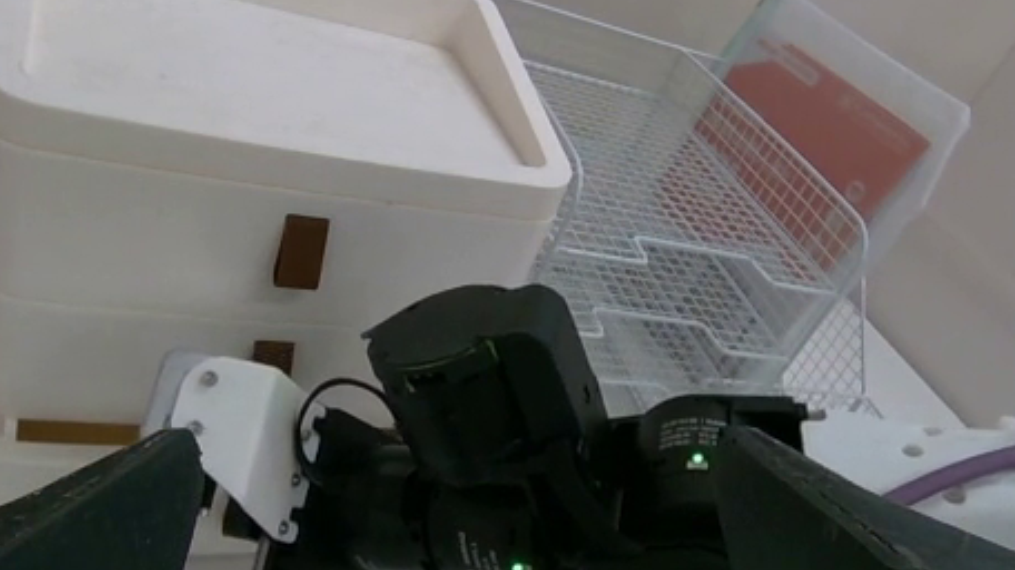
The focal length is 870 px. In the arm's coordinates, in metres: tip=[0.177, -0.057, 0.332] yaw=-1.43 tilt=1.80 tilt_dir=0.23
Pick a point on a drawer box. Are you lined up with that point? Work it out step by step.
Drawer box: at (212, 230)
Where the gripper would land if it went straight down: below the image
Gap right in the image ≈ -0.079 m
Gap up in the image ≈ 0.231 m
Image right, in the arm's axes = (cos(yaw), sin(yaw)) = (cos(-1.43), sin(-1.43)) = (0.140, -0.990)
Image up, in the arm's axes = (-sin(yaw), cos(yaw)) = (0.990, 0.140)
Move = gap right × image right + gap up × image up = -0.079 × (0.140, -0.990) + 0.231 × (0.990, 0.140) = (0.218, 0.111) m
Goal = tip + move = (0.177, -0.057) + (0.218, 0.111) = (0.395, 0.054) m
Length of the move = √(0.218² + 0.111²) = 0.245 m
Lined up (within 0.02 m)? 0.245 ≥ 0.02, so no
